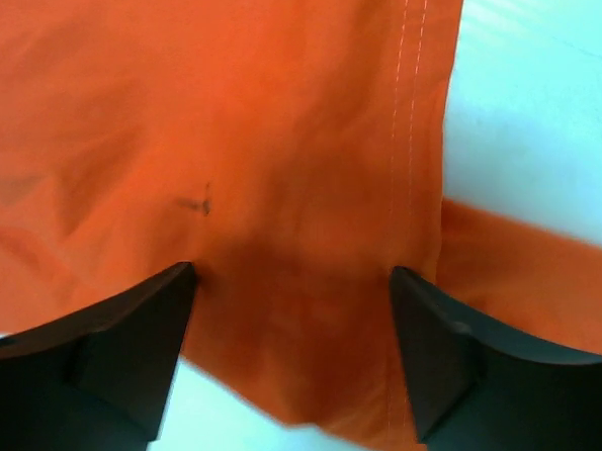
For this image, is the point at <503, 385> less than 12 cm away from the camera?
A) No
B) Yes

B

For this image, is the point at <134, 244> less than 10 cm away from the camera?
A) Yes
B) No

B

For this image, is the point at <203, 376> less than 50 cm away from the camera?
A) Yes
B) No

A

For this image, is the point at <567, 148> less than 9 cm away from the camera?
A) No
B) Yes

A

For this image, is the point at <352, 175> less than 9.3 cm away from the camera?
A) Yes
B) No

B

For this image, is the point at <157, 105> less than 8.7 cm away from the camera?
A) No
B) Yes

A

